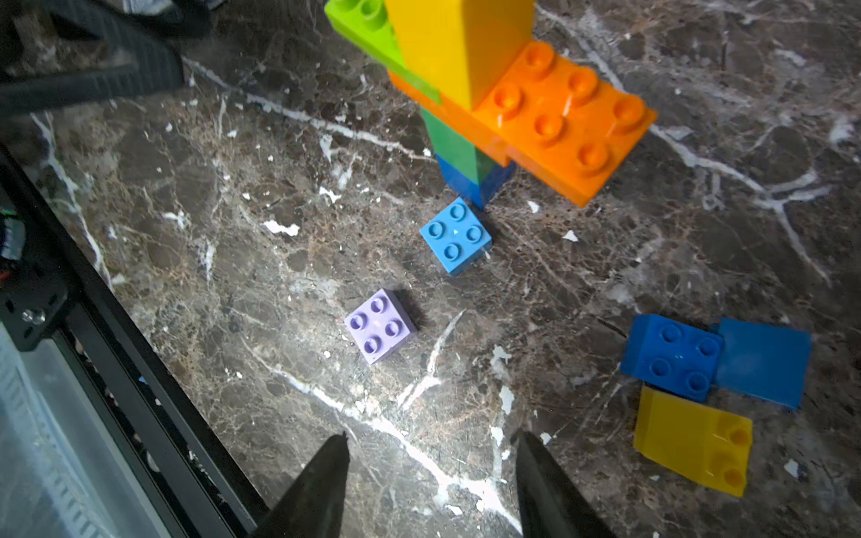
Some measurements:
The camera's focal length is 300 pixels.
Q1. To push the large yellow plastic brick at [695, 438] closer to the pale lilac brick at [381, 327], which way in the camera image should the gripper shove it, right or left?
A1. Left.

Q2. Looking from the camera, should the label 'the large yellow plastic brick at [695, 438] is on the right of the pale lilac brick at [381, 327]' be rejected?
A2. No.

